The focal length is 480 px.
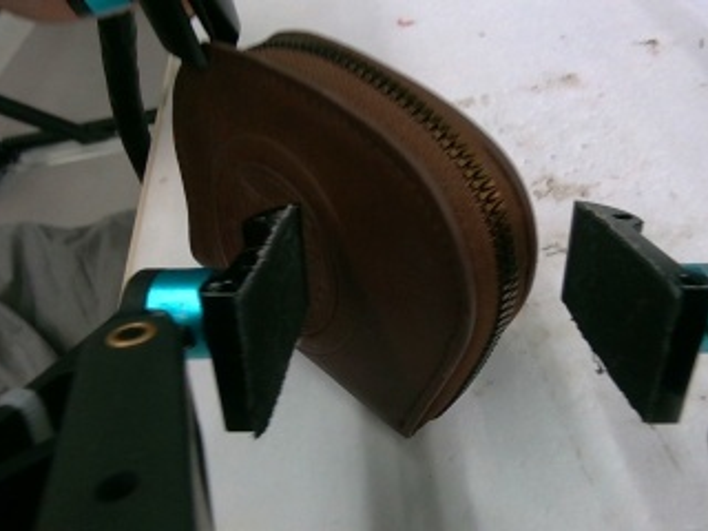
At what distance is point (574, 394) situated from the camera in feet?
0.447

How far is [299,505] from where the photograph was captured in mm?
137

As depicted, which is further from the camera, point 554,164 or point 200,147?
point 554,164

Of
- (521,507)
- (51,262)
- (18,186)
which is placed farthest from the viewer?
(18,186)

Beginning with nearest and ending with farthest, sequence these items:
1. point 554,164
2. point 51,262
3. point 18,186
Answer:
1. point 554,164
2. point 51,262
3. point 18,186

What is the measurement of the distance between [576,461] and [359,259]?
82mm

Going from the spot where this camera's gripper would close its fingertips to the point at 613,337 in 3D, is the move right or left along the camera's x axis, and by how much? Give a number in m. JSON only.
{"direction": "right", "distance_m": 0.028}

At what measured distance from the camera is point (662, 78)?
21.1cm

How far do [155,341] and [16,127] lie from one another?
185.9cm

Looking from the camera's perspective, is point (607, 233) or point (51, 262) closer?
point (607, 233)

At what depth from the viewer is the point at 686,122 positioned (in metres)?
0.191

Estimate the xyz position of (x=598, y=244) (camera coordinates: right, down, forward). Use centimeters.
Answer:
(4.6, -0.4, 8.7)

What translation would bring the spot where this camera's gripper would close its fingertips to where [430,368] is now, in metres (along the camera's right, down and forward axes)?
(-0.001, 0.018, 0.001)

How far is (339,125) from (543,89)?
0.165 m

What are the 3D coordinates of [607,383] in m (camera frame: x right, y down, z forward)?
(0.075, 0.035, 0.136)

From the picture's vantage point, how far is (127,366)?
6.6cm

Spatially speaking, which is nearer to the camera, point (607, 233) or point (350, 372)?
point (607, 233)

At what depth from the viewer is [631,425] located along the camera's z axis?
5.01 inches

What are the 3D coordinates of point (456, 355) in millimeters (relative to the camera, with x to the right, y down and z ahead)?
(23, 20, 106)

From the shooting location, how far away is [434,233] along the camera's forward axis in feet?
0.312

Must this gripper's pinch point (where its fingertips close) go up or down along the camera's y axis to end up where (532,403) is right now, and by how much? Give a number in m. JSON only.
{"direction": "down", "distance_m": 0.035}

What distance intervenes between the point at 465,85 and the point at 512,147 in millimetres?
53

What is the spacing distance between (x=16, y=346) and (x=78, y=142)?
4.783ft

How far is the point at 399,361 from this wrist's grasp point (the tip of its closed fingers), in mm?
21

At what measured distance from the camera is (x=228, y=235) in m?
0.147

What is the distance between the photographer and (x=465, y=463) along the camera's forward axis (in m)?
0.132

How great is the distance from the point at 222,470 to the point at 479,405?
3.12 inches
